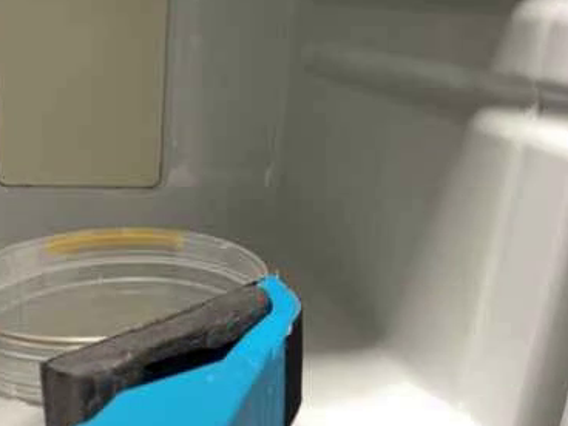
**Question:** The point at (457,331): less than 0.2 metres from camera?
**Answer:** nope

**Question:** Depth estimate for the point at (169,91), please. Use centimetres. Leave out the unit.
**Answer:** 47.7

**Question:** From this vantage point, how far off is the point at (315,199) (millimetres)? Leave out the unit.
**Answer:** 468

